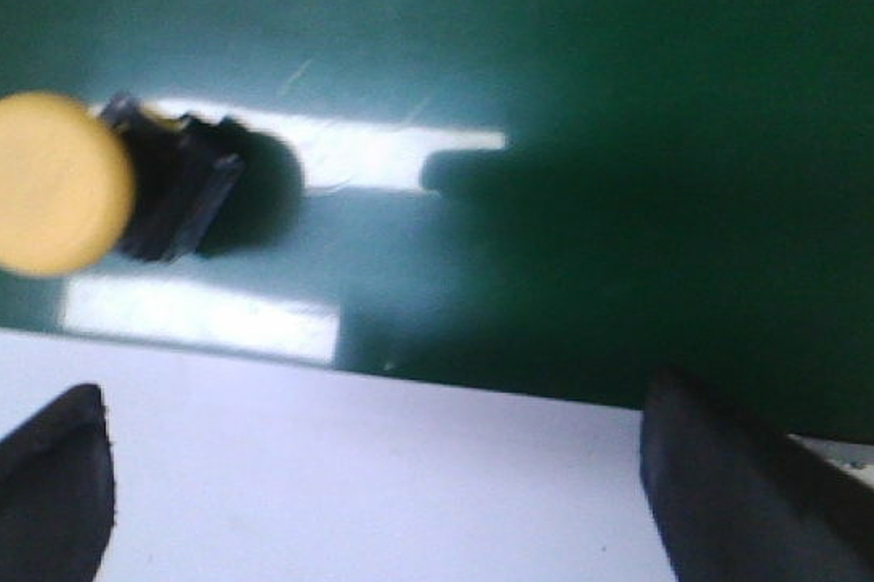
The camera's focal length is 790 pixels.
> Under 5 in from my fingertips to the yellow button?
yes
